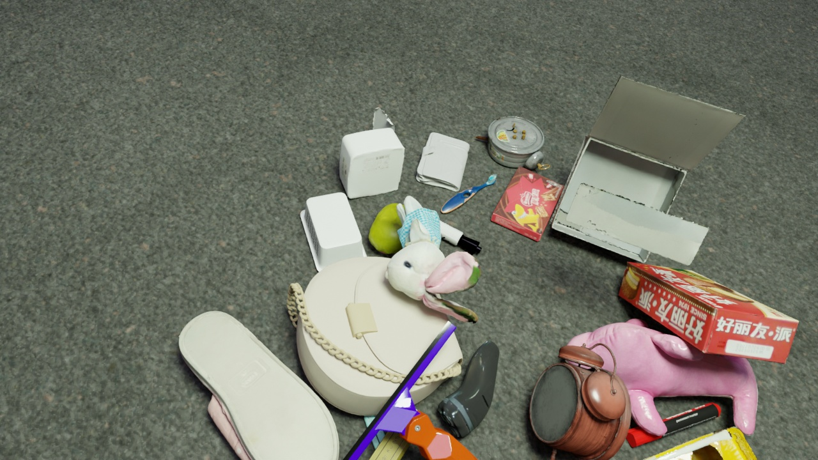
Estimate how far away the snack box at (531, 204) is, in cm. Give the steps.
Edges: (539, 174), (513, 231)
Physical size ≈ 10.9 cm
Size in the image = √((539 - 513)² + (231 - 174)²) = 63 px
Focal length ≈ 590 px
Depth = focal length · physical size / size in the image = 590 · 10.9 / 63 = 102.1 cm
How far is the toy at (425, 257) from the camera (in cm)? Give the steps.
Edges: (386, 267), (478, 318)
Physical size ≈ 14.2 cm
Size in the image = √((478 - 386)² + (318 - 267)²) = 105 px
Depth = focal length · physical size / size in the image = 590 · 14.2 / 105 = 79.8 cm
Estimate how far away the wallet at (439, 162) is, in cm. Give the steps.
Edges: (448, 136), (435, 186)
Physical size ≈ 9.3 cm
Size in the image = √((448 - 435)² + (186 - 136)²) = 52 px
Depth = focal length · physical size / size in the image = 590 · 9.3 / 52 = 105.5 cm
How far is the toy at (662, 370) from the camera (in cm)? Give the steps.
Edges: (567, 343), (756, 414)
Physical size ≈ 27.4 cm
Size in the image = √((756 - 567)² + (414 - 343)²) = 202 px
Depth = focal length · physical size / size in the image = 590 · 27.4 / 202 = 80.0 cm
